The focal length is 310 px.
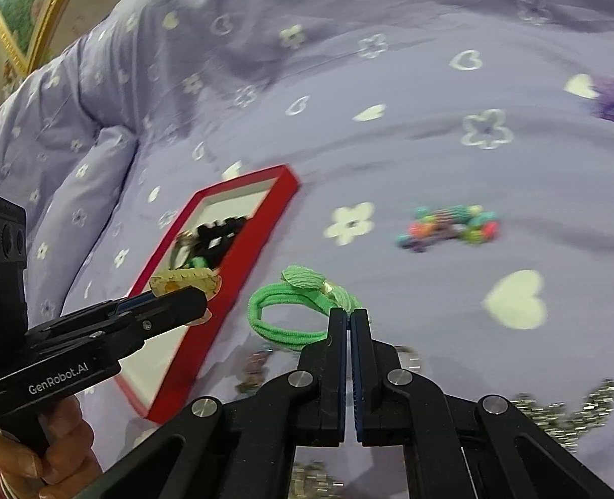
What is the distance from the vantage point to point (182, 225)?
1.465 feet

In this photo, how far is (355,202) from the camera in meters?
0.27

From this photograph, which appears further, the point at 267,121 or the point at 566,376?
the point at 267,121

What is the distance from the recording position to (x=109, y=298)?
467 mm

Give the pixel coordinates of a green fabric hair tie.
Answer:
[287, 312]

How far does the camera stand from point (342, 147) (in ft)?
1.05

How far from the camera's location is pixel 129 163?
0.76 meters

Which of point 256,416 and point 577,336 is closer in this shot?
point 256,416

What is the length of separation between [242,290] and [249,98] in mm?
379

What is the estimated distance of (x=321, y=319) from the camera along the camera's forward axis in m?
0.21

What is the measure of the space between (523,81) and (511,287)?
0.24 m

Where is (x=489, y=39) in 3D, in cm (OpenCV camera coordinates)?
(21.9, -26.3, 27.0)

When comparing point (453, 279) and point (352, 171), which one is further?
point (352, 171)

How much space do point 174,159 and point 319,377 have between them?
0.64m

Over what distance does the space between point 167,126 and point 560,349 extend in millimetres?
764

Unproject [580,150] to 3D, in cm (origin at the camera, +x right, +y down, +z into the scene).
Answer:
(20.5, -7.4, 15.8)

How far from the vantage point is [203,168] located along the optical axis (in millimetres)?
524

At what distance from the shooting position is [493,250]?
16.9cm
